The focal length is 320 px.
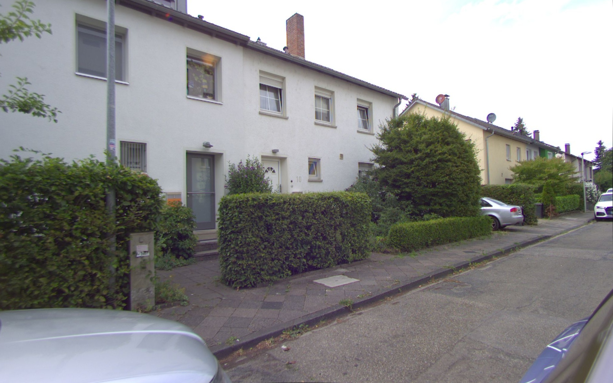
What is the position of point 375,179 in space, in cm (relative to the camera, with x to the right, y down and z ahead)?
(238, -25, 1037)

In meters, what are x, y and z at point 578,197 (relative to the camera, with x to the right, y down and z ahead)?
(19.27, 0.63, 22.16)

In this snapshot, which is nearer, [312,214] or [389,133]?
[312,214]

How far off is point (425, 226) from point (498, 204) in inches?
262

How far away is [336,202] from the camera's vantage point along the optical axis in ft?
21.5

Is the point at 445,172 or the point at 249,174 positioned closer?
the point at 249,174

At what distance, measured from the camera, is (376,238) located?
8894 mm

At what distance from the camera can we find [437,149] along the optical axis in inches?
403

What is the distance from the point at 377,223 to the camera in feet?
32.1

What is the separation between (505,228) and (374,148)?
6.11 metres

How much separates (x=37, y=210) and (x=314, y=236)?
5.04 meters

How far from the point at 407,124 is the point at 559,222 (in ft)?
36.7

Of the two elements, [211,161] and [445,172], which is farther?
[445,172]

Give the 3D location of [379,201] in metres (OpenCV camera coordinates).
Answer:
(2.63, 0.46, 10.82)

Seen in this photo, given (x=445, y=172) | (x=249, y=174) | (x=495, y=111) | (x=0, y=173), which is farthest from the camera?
(x=495, y=111)

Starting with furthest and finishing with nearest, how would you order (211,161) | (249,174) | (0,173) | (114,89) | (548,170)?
1. (548,170)
2. (211,161)
3. (249,174)
4. (114,89)
5. (0,173)

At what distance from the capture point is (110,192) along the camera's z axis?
13.3 feet

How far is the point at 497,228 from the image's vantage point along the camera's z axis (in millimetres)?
13187

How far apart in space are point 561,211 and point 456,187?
12566 mm

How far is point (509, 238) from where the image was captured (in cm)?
1025

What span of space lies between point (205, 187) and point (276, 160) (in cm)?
268

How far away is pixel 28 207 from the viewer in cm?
359

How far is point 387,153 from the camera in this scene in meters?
11.2
